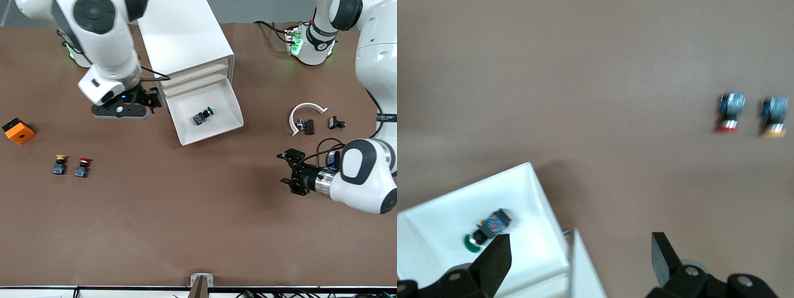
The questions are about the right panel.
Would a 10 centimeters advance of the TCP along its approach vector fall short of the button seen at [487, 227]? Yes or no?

yes

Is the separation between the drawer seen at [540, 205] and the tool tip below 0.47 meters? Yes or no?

yes

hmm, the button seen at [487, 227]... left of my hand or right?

left

